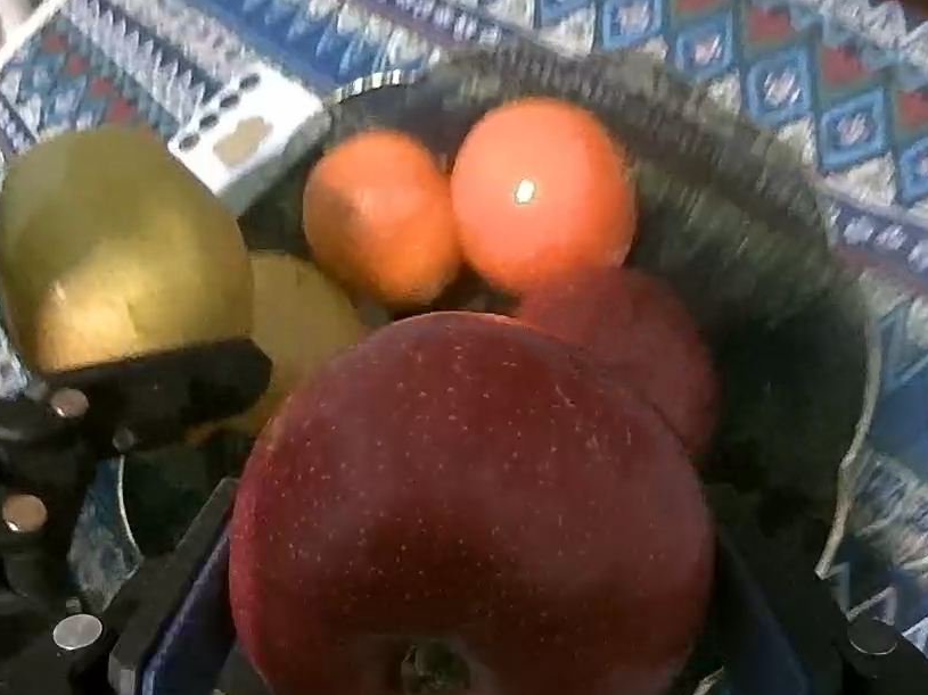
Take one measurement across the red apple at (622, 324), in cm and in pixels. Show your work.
Actual size ≈ 5.1 cm
Endpoints: (563, 278), (717, 399)
Size in pixels = √((717 - 563)² + (399 - 278)²) = 196 px
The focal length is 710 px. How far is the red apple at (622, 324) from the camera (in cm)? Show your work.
Distance from the camera = focal length × actual size / size in pixels = 710 × 5.1 / 196 = 18.5 cm
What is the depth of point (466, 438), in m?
0.082
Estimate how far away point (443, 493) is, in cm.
8.0
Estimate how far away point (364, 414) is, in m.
0.086
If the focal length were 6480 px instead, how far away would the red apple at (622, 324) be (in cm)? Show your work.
Distance from the camera = focal length × actual size / size in pixels = 6480 × 5.1 / 196 = 168.6 cm
